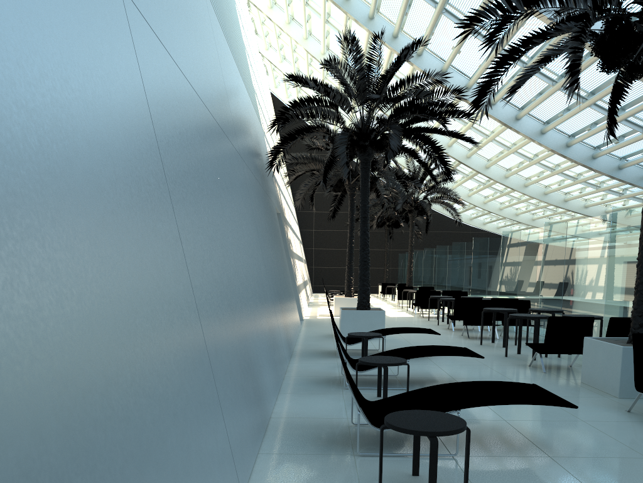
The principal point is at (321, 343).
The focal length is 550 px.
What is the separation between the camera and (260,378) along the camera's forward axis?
5.60m

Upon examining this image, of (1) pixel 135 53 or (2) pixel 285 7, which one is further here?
(2) pixel 285 7

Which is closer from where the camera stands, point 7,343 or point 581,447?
point 7,343

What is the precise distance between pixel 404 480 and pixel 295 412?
212 cm

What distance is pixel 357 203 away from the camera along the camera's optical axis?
36652 millimetres

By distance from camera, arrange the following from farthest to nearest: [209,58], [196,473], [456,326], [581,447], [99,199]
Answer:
[456,326]
[209,58]
[581,447]
[196,473]
[99,199]

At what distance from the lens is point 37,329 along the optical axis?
1.56 metres

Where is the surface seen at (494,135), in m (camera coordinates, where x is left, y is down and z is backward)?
(-6.39, -7.67, -20.23)

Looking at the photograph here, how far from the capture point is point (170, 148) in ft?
12.1

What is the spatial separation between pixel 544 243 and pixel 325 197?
26028 millimetres

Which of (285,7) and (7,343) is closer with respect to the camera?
(7,343)

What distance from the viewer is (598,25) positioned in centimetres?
1191

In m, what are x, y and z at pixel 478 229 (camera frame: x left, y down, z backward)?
(-10.55, -7.69, -36.88)

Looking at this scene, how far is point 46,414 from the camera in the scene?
1.51 m

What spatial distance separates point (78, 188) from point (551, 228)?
11841 mm

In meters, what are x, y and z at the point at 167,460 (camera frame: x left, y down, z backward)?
(0.67, 0.51, -2.39)

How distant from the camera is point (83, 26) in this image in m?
2.48

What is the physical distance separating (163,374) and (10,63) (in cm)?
135

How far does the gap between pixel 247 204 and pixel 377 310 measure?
573cm

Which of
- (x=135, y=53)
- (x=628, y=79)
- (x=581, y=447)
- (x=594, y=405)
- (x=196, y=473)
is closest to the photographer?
(x=196, y=473)

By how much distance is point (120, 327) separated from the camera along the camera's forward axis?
2.17 m

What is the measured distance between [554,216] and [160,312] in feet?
102

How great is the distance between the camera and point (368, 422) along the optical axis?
4506mm
